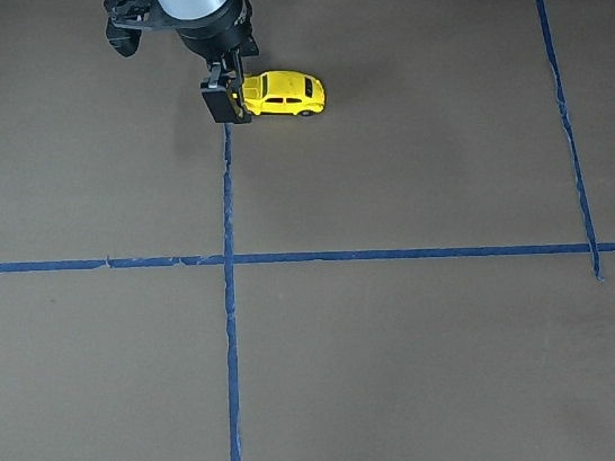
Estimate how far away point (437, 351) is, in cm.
80.5
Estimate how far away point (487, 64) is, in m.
0.952
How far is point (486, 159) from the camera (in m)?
0.894
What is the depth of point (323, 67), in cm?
93.1
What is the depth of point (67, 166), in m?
0.872
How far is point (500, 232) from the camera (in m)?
0.854
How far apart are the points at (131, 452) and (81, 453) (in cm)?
4.8
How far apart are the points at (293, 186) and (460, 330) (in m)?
0.236
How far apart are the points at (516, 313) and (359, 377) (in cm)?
18.1
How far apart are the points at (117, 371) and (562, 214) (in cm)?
51.3
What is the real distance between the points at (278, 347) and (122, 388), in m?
0.162
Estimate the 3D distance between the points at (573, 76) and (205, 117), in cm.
45.2
